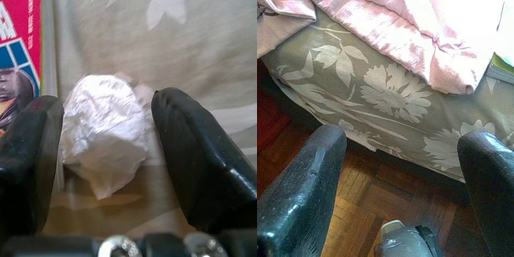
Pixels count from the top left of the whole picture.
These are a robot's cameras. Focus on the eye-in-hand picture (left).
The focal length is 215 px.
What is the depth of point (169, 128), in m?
0.086
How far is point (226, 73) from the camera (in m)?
0.102
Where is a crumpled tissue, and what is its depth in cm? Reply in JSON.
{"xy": [103, 131], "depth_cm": 9.2}
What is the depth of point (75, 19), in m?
0.139
